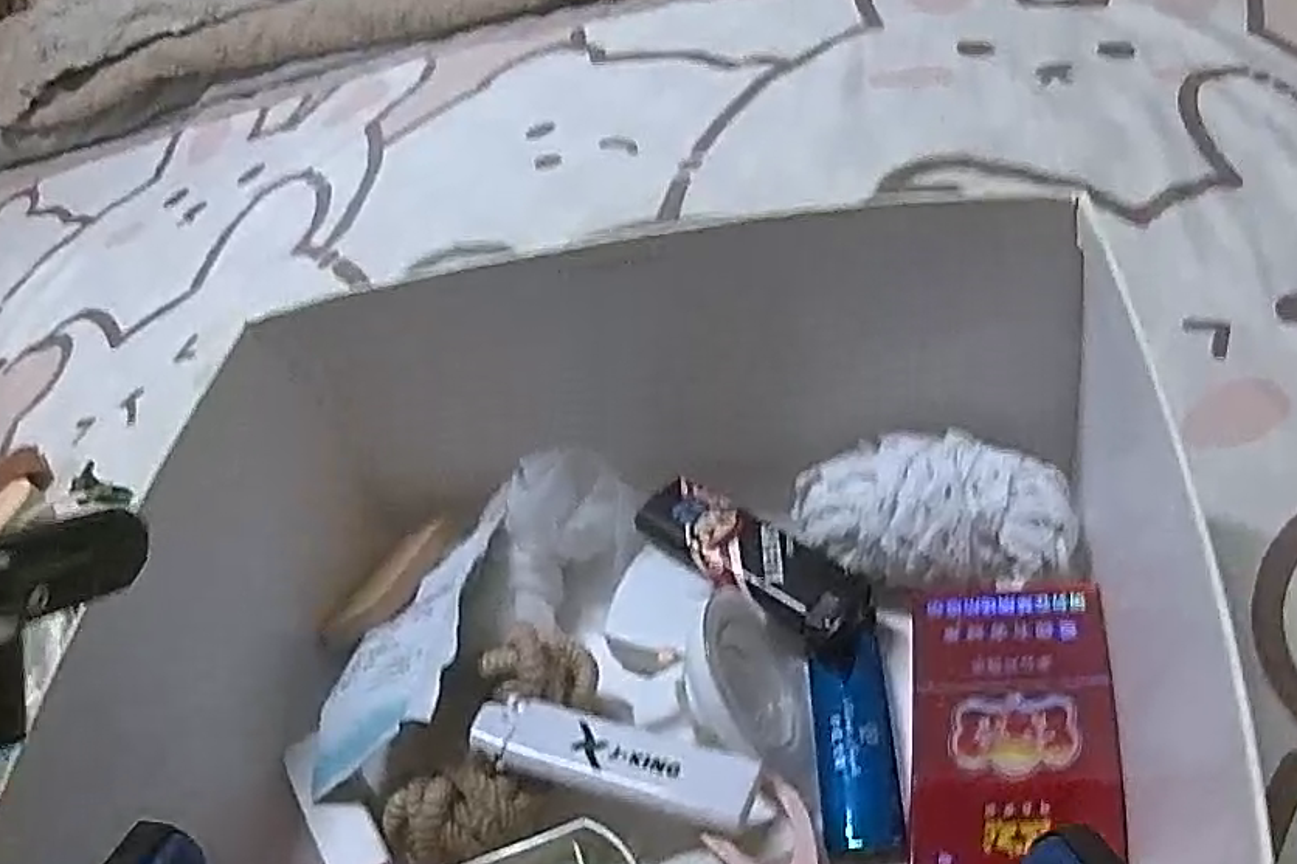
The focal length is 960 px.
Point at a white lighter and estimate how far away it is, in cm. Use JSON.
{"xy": [708, 788], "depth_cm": 23.2}
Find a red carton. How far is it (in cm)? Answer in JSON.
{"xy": [1010, 677], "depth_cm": 23.9}
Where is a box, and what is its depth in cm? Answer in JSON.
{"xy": [726, 354], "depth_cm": 27.7}
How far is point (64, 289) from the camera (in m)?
0.661
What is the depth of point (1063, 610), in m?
0.246
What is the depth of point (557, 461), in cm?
31.3
